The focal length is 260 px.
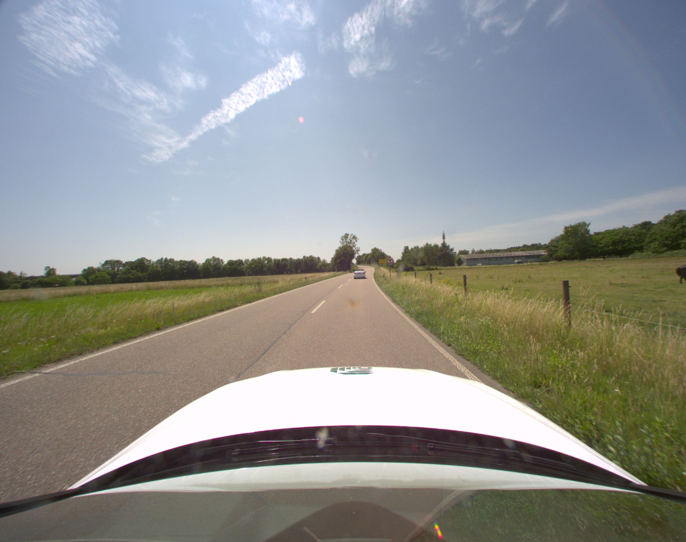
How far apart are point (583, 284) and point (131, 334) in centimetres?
2672

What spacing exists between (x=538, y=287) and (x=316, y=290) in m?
17.0

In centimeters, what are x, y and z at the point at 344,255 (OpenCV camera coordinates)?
(-107, -413, 7729)

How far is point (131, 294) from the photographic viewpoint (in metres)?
34.4

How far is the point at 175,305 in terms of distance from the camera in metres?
10.1

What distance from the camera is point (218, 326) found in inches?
280

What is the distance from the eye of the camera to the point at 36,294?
3603 cm

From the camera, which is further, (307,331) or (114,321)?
(114,321)

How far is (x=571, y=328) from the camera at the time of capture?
497 cm

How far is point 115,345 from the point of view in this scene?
18.0ft

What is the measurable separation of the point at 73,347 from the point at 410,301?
908cm

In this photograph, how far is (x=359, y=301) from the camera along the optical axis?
12500 millimetres

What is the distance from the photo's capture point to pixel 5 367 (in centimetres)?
407

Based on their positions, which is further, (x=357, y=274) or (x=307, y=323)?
(x=357, y=274)

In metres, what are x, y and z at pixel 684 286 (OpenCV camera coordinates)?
(20.80, 1.02, 15.84)

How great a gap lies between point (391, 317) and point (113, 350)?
22.2ft

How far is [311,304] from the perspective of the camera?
11.6 m

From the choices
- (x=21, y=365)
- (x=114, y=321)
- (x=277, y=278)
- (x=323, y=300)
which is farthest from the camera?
(x=277, y=278)

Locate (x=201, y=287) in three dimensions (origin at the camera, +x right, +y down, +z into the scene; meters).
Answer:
(-25.60, 3.17, 44.98)

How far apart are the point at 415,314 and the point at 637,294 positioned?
15.0 metres

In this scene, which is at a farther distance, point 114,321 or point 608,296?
point 608,296

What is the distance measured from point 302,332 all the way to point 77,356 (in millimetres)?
4181

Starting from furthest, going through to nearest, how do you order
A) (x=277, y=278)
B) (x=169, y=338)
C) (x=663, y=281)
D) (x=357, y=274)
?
(x=277, y=278)
(x=357, y=274)
(x=663, y=281)
(x=169, y=338)
